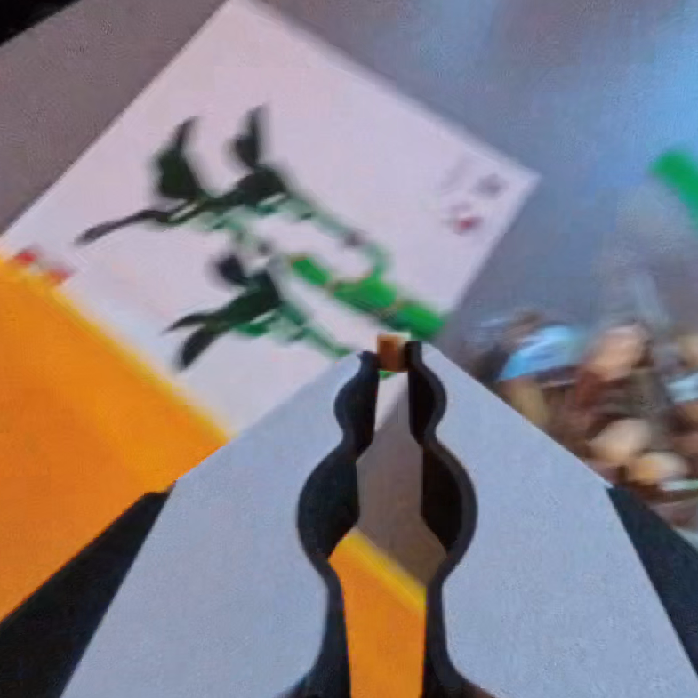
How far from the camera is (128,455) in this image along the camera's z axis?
27.7 cm

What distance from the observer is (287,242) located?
1.090 feet

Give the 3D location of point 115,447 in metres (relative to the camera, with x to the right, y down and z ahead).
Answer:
(-0.090, 0.040, 0.285)

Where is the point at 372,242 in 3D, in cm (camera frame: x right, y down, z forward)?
(1.3, -4.7, 33.7)

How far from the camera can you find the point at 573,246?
34.9 centimetres

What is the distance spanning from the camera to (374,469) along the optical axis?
0.297 meters

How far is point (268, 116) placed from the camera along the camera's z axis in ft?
1.168

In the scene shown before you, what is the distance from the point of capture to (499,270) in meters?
0.340

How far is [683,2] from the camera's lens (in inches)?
16.44

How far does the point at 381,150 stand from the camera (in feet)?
1.170

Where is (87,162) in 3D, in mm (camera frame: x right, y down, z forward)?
(-113, -80, 335)

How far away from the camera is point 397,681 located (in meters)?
0.245
